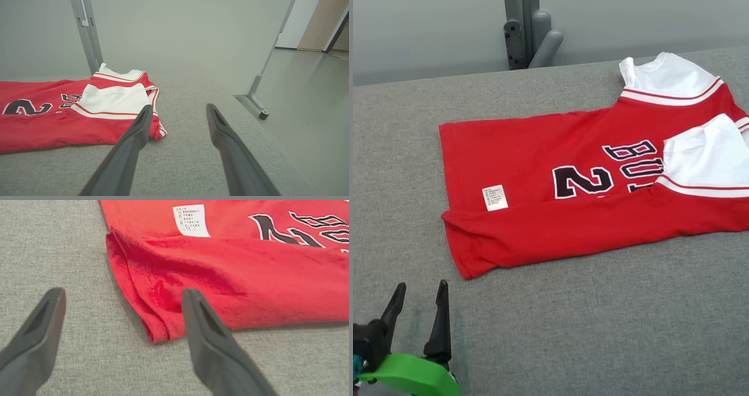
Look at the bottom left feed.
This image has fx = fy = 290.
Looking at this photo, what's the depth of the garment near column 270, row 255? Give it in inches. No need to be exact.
10 in
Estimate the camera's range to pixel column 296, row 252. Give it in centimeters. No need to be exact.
26 cm
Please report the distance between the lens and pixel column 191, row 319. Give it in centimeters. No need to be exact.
10 cm
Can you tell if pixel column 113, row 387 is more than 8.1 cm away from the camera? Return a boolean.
true
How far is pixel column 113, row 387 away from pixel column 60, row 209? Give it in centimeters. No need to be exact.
17 cm
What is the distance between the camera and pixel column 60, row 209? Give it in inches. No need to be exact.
10 in
